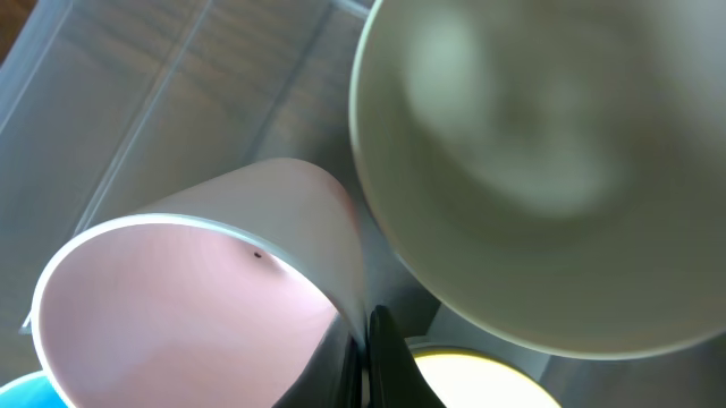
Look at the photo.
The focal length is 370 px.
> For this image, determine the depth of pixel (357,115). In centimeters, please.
12.3 cm
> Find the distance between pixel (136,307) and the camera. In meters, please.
0.104 m
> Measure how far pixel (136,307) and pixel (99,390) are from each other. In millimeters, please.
22 mm
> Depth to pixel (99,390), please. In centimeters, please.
9.5 cm
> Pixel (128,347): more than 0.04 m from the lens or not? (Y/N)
Y
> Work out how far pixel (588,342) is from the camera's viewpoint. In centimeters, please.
12.4 cm
